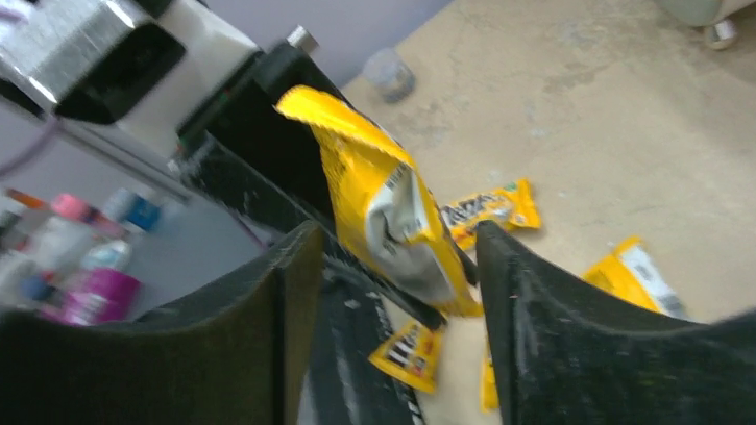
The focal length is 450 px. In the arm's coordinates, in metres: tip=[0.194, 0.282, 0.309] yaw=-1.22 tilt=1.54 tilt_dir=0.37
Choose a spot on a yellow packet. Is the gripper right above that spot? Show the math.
Yellow packet: pixel (387, 221)
Going straight down, the gripper lands at: (398, 228)
Gap right in the image ≈ 0.008 m (measured parallel to the ground, though from here the point appears left of the landing spot)
Gap up in the image ≈ -0.010 m
Image right, in the arm's axes = (cos(yaw), sin(yaw)) = (cos(-1.22), sin(-1.22)) = (0.344, -0.939)
Image up, in the arm's axes = (-sin(yaw), cos(yaw)) = (0.939, 0.344)
Move = gap right · image right + gap up · image up = 0.008 · (0.344, -0.939) + (-0.010) · (0.939, 0.344) = (-0.007, -0.011) m
Goal = tip + move = (0.194, 0.282) + (-0.007, -0.011) = (0.187, 0.271) m
Length of the move = √((-0.007)² + (-0.011)²) = 0.013 m
Lined up (within 0.02 m)? 0.013 < 0.02, so yes
